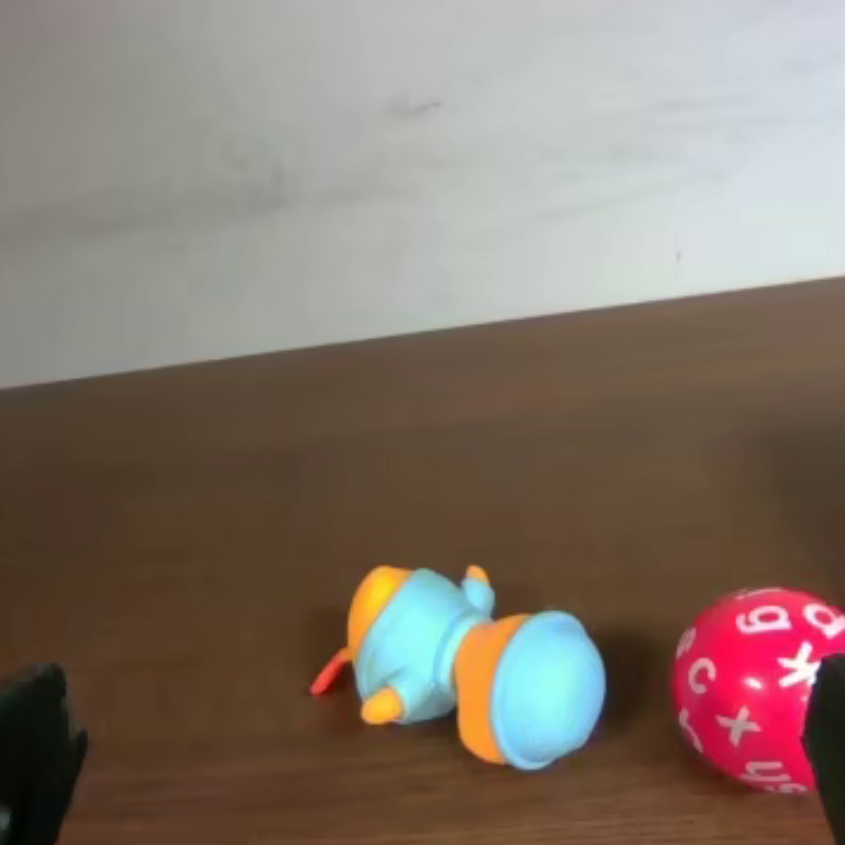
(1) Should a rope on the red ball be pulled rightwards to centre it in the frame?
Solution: no
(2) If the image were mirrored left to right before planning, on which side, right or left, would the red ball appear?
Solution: left
